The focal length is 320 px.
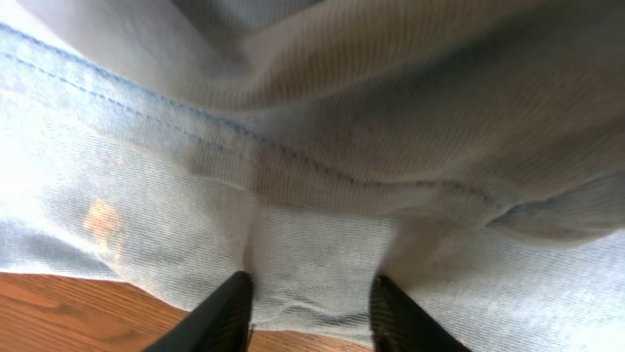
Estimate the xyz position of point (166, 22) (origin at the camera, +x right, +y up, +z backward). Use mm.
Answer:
(-33, 34, -70)

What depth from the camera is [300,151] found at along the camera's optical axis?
0.08 meters

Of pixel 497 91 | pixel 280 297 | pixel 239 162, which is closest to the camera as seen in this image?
pixel 497 91

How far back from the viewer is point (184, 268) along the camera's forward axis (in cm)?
10.8

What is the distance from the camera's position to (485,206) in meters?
0.07

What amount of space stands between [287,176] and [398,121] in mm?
31

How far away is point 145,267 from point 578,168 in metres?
0.13

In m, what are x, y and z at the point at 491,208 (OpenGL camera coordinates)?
(0.042, -0.008, -0.075)

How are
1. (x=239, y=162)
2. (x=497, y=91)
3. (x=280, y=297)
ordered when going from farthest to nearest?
(x=280, y=297)
(x=239, y=162)
(x=497, y=91)

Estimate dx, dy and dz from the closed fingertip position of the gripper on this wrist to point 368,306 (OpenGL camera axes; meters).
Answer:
(0.018, -0.007, -0.003)

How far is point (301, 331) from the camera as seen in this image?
0.385 ft

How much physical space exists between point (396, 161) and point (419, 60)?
2.2 centimetres

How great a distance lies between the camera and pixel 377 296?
0.09m

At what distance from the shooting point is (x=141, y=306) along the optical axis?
0.14 metres

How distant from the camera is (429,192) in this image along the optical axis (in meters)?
0.08

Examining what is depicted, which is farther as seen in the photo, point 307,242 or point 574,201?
point 307,242

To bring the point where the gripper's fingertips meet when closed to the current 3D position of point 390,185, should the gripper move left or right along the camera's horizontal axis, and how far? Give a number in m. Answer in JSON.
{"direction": "right", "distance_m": 0.020}

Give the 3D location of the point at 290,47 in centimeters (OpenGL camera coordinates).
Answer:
(-0.5, 2.6, -6.4)

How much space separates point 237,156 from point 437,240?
0.185 ft

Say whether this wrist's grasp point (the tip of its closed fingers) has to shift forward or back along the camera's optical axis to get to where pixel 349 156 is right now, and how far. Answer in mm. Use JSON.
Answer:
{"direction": "back", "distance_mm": 20}

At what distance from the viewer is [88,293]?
0.14 meters

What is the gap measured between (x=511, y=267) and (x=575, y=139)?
0.04 meters

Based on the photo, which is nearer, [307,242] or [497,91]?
[497,91]

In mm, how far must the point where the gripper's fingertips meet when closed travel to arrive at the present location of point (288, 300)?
15

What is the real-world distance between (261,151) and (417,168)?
3.8 cm

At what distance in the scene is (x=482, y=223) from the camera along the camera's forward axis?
78 mm
